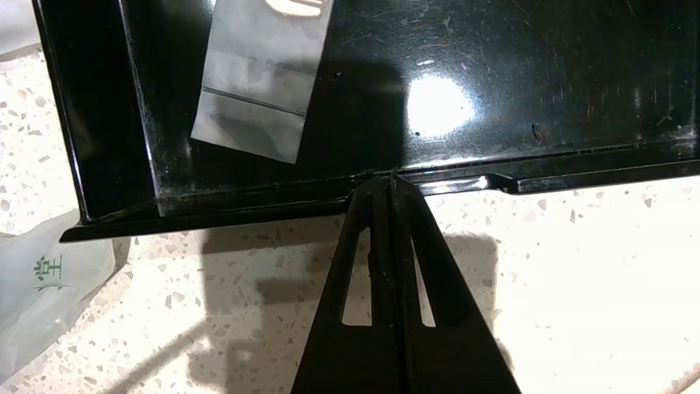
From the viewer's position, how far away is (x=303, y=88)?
0.159m

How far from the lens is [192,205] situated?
15.7 cm

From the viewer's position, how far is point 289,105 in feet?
0.524

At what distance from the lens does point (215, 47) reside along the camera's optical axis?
0.514ft

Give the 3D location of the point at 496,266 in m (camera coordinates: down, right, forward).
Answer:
(0.027, 0.058, 0.170)

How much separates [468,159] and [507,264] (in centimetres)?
4.6

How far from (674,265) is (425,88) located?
120mm

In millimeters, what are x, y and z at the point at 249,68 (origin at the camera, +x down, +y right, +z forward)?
(-46, -36, 158)

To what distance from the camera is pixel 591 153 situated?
15.0 cm

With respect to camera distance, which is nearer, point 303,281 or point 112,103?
point 112,103

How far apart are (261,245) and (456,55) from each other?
10.2 centimetres

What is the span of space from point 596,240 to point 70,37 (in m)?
0.195

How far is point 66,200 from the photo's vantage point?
0.584 feet

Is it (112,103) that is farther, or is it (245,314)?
(245,314)

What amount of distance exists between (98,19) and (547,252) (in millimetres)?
181

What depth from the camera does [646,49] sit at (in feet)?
0.492

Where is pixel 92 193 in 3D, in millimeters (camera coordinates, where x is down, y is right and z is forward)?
(-1, -81, 136)

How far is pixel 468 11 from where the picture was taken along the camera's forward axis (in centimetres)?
15.2

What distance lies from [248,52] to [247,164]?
0.040 m

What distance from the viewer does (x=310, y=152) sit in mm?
163
